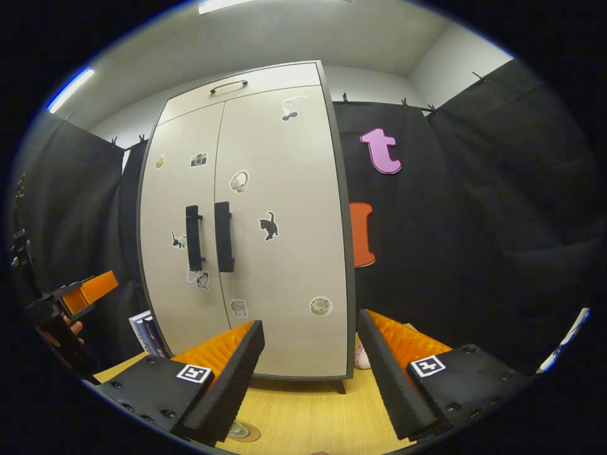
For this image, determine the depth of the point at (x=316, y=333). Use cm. 36.3 centimeters
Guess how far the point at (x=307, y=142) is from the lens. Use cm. 36.9 centimeters
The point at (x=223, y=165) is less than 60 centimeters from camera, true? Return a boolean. true
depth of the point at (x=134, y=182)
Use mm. 751 millimeters
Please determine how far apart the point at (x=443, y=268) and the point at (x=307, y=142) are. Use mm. 839 millimeters
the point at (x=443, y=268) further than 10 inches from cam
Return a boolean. true
